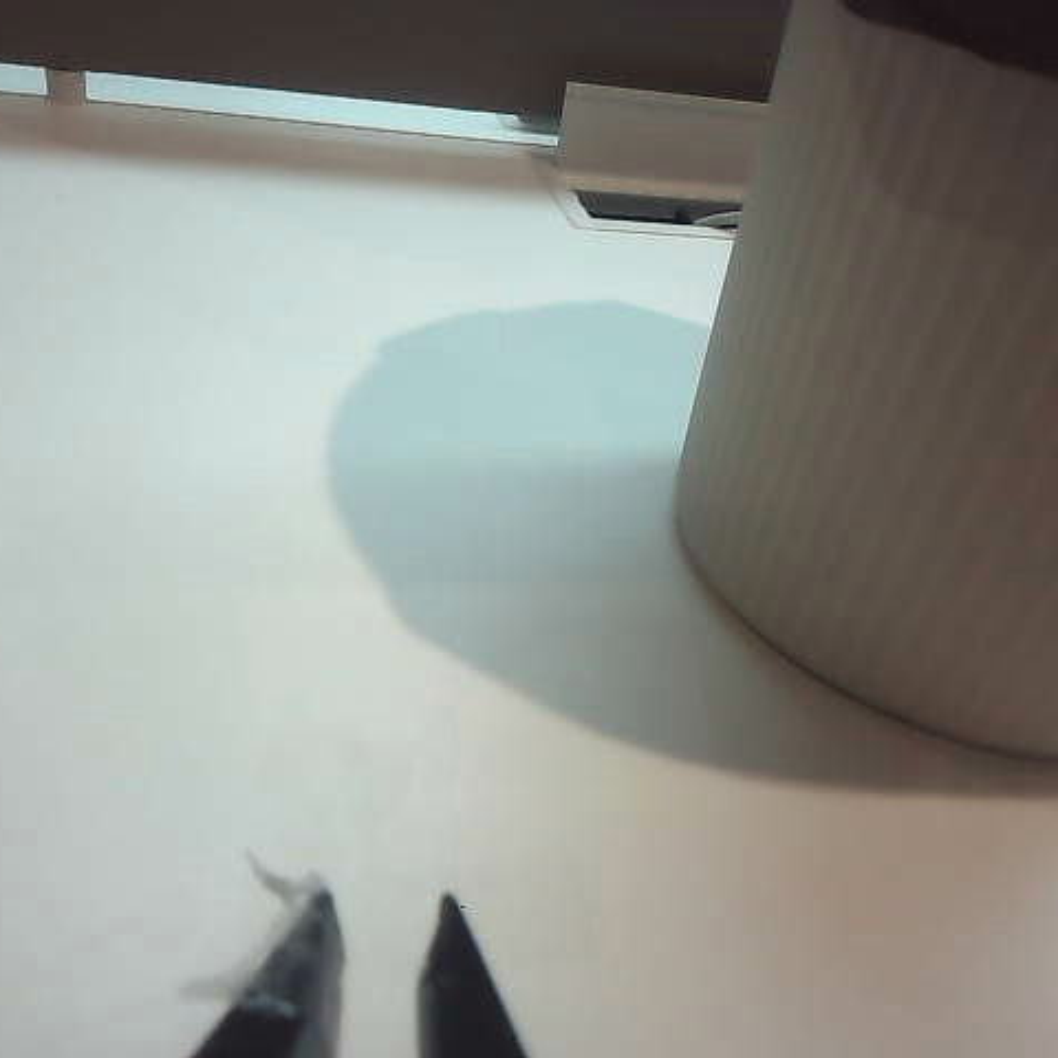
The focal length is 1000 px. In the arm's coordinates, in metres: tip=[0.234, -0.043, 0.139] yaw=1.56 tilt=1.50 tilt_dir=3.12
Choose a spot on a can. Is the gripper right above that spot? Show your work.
Can: pixel (946, 397)
Spot straight below the gripper: below the image
Gap right in the image ~ 0.120 m
Gap up in the image ~ 0.160 m
Image right, in the arm's axes = (cos(yaw), sin(yaw)) = (cos(1.56), sin(1.56)) = (0.011, 1.000)
Image up, in the arm's axes = (-sin(yaw), cos(yaw)) = (-1.000, 0.011)
Move = gap right * image right + gap up * image up = 0.120 * (0.011, 1.000) + 0.160 * (-1.000, 0.011) = (-0.159, 0.122) m
Goal = tip + move = (0.234, -0.043) + (-0.159, 0.122) = (0.075, 0.079) m
Distance to move = sqrt((-0.159)**2 + 0.122**2) = 0.200 m
Lined up (within 0.02 m)? 0.200 >= 0.02, so no
